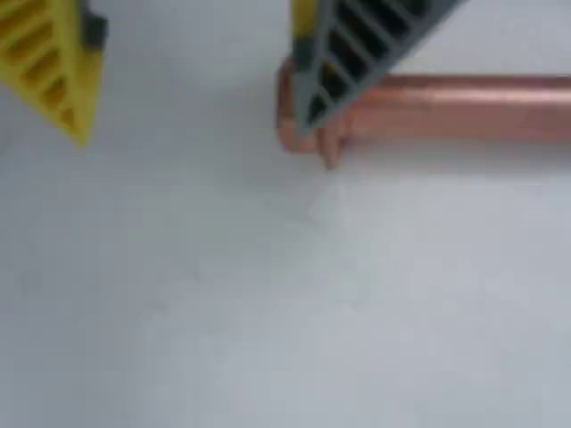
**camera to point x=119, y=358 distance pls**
15.5 cm

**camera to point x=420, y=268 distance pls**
16.6 cm

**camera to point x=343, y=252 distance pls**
16.4 cm

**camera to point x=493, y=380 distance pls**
16.4 cm

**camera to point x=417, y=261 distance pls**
16.6 cm

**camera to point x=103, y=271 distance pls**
15.8 cm

